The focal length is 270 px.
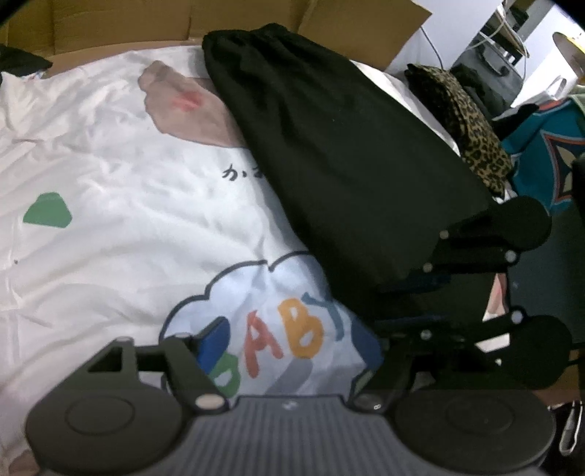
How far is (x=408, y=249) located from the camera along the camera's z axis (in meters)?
0.240

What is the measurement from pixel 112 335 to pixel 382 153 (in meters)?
0.326

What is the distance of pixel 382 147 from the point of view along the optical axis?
0.300 meters

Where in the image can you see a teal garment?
(540, 157)

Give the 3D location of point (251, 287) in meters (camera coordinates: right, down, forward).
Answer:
(-0.029, 0.024, 0.200)

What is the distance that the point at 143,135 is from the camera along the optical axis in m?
0.230

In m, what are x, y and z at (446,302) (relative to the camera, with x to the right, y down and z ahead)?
(0.150, 0.045, 0.227)

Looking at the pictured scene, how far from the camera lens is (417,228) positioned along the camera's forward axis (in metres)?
0.258

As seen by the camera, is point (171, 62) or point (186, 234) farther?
point (171, 62)

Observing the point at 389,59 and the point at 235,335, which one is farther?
the point at 389,59

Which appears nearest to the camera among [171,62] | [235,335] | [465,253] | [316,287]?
[465,253]

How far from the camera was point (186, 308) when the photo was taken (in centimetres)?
17.8

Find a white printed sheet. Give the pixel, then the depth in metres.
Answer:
(109, 164), 0.205 metres

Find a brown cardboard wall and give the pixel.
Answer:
(146, 22)

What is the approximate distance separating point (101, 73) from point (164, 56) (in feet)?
0.340

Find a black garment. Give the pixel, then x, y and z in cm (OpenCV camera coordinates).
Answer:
(339, 146), at (5.4, -11.8, 27.2)

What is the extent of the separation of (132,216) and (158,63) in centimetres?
25.1

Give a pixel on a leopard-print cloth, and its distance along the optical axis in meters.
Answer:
(464, 121), 0.365 meters

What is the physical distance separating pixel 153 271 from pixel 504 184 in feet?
1.796

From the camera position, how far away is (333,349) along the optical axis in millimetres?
196

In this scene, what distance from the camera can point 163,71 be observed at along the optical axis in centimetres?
26.9

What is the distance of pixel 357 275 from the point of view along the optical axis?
0.697ft
